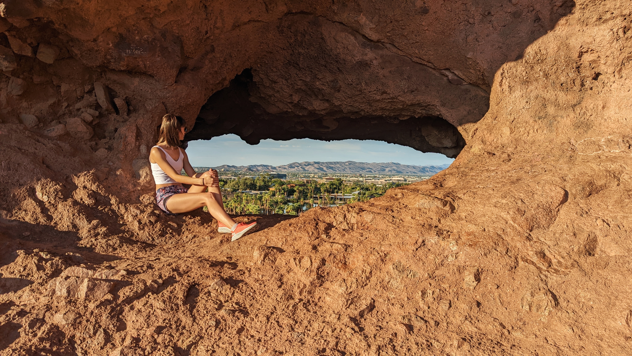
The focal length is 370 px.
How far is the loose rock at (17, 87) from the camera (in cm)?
412.5
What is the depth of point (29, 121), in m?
4.180
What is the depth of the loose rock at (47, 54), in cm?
419.5
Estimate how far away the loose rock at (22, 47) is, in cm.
395.5
